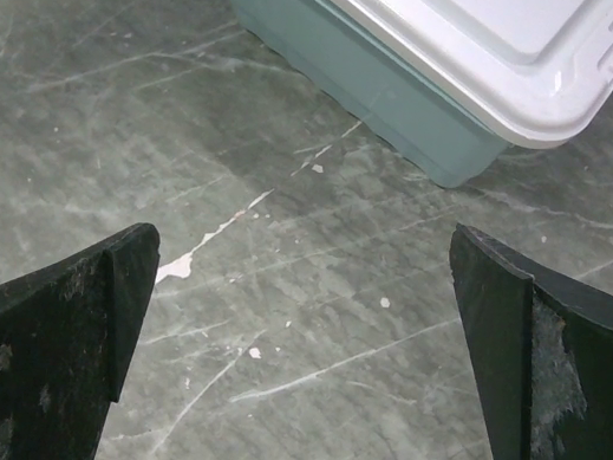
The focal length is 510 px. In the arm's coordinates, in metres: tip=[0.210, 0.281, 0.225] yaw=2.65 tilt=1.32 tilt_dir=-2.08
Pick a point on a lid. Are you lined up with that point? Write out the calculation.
Lid: at (525, 33)
Spot straight below the gripper: (299, 340)
Offset right in the picture ≈ 0.112 m
Offset up in the picture ≈ 0.130 m
Picture right, in the arm's axes = (cos(yaw), sin(yaw)) = (cos(2.65), sin(2.65)) = (-0.882, 0.472)
Picture up, in the arm's axes = (-sin(yaw), cos(yaw)) = (-0.472, -0.882)
Move = offset right × picture right + offset up × picture up = 0.112 × (-0.882, 0.472) + 0.130 × (-0.472, -0.882) = (-0.160, -0.062) m
Target = tip + move = (0.210, 0.281) + (-0.160, -0.062) = (0.050, 0.219) m
Length of the move = √((-0.160)² + (-0.062)²) = 0.172 m
Lined up (within 0.02 m)? 0.172 ≥ 0.02, so no
